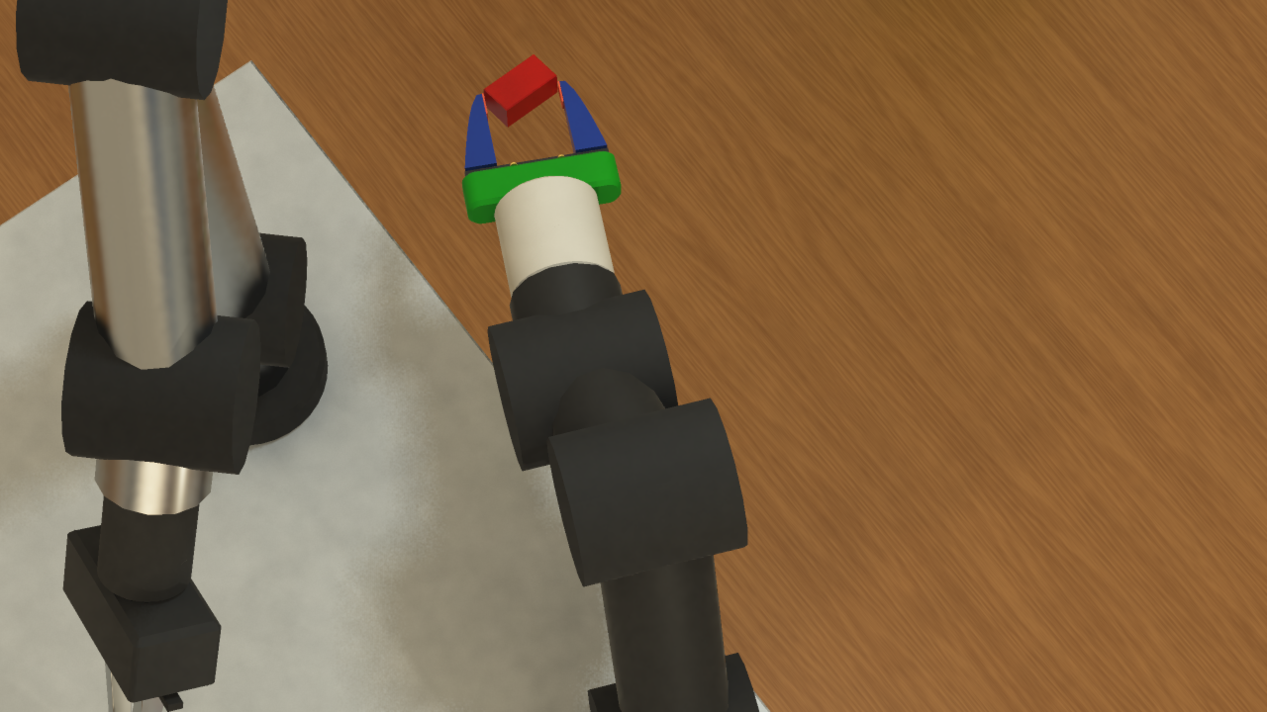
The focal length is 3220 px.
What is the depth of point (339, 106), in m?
3.479
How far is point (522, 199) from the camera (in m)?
2.220
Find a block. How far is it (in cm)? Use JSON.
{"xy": [521, 90], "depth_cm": 229.5}
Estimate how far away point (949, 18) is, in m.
3.527
